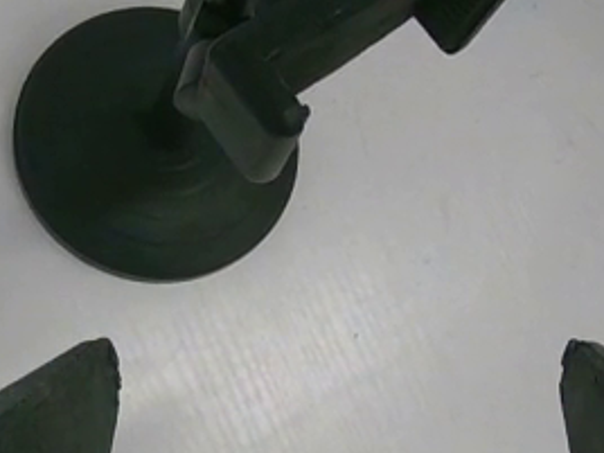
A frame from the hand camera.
depth difference (point (161, 440) farther than point (291, 145))	15.3 centimetres.
depth difference (point (330, 102) farther than point (3, 305))	5.5 centimetres.
depth difference (point (542, 21) farther than point (584, 406))	29.7 centimetres.
estimated depth of point (14, 287)	33.6 centimetres.
distance between point (584, 406) and point (542, 21)	33.1 centimetres.
